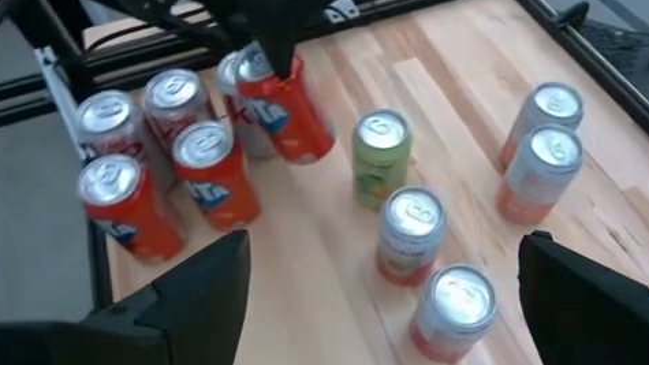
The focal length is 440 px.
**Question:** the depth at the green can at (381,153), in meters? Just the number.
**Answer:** 0.467

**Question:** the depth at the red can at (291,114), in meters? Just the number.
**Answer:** 0.413

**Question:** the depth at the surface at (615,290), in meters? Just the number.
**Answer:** 0.075

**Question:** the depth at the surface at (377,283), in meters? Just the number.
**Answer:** 0.504

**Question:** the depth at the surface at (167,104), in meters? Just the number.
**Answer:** 0.449

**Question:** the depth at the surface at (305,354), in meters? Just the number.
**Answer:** 0.425

